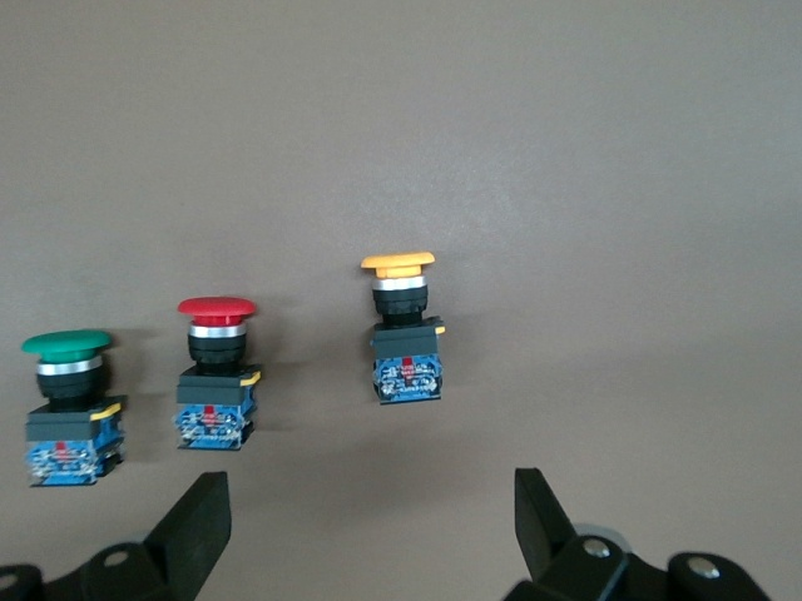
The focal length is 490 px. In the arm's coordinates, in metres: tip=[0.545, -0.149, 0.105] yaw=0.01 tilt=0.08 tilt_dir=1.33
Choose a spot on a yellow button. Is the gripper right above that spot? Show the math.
Yellow button: pixel (401, 339)
Where the gripper would land: (379, 397)
Error right in the picture ≈ 0.013 m
Error up in the picture ≈ 0.036 m
Picture right, in the arm's axes = (cos(yaw), sin(yaw)) = (cos(0.01), sin(0.01)) = (1.000, 0.010)
Picture up, in the arm's axes = (-sin(yaw), cos(yaw)) = (-0.010, 1.000)
Move = error right × picture right + error up × picture up = 0.013 × (1.000, 0.010) + 0.036 × (-0.010, 1.000) = (0.013, 0.036) m
Goal = tip + move = (0.545, -0.149) + (0.013, 0.036) = (0.558, -0.113) m
Distance to move = √(0.013² + 0.036²) = 0.038 m
Lined up (within 0.02 m)? 0.038 ≥ 0.02, so no
